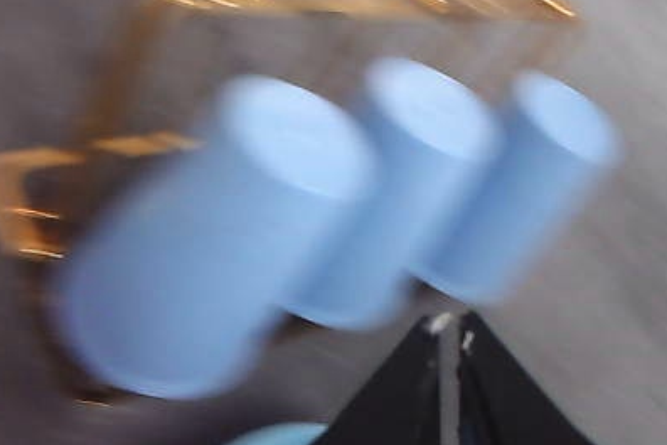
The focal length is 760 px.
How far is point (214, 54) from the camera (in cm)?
49.2
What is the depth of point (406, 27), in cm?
63.1
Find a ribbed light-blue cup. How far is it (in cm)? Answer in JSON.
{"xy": [172, 289], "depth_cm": 27.2}
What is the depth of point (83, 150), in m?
0.31
